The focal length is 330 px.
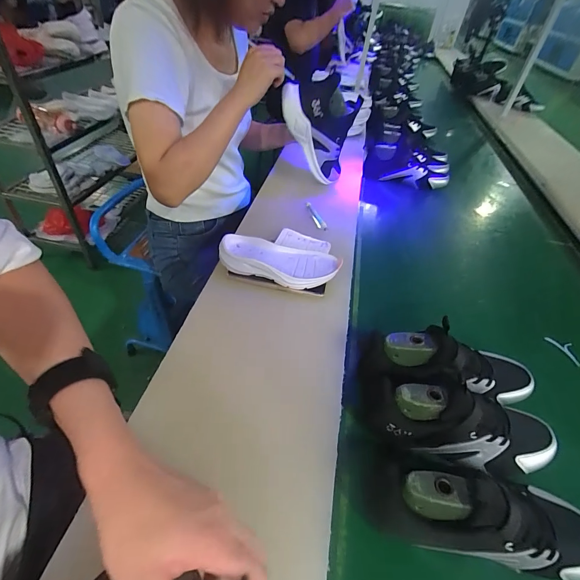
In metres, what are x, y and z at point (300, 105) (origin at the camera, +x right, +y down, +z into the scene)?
(0.020, -0.355, 0.630)

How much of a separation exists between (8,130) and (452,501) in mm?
1692

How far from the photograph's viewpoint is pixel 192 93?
598 mm

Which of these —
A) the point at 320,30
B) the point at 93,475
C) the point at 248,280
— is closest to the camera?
the point at 93,475

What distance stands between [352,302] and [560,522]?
37.5cm

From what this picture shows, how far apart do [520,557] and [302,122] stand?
70.2 cm

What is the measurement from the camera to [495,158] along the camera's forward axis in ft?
4.01

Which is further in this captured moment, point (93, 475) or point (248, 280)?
point (248, 280)

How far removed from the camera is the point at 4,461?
0.36 metres

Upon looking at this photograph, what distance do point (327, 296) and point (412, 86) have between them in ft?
5.29

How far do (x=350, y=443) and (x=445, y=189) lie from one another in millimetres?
814

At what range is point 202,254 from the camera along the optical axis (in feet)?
2.64

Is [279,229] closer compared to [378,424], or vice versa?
[378,424]

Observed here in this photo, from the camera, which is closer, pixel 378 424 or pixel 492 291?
pixel 378 424

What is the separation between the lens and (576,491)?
1.328ft

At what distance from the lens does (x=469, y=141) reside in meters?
1.36

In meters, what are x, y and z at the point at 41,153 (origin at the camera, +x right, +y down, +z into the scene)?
(-0.942, -0.519, 1.241)

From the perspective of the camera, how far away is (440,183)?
94.7 centimetres

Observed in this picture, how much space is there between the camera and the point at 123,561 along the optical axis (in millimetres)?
194

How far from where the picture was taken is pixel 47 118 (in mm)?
1219

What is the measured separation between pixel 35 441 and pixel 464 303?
0.95 m

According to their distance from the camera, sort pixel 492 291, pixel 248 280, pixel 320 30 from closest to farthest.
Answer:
pixel 248 280
pixel 492 291
pixel 320 30

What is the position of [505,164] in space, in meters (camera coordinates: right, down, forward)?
(0.782, -0.453, 1.184)
